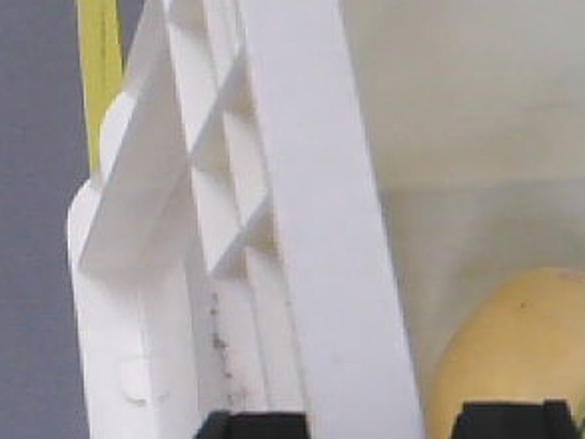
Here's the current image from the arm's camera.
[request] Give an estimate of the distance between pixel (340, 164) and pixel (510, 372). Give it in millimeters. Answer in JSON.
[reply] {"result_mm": 205}
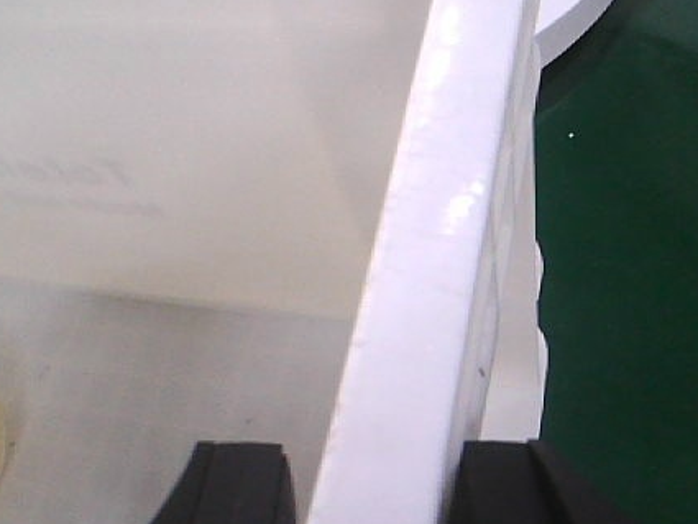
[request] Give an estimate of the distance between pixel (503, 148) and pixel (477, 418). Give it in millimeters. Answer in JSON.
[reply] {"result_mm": 41}
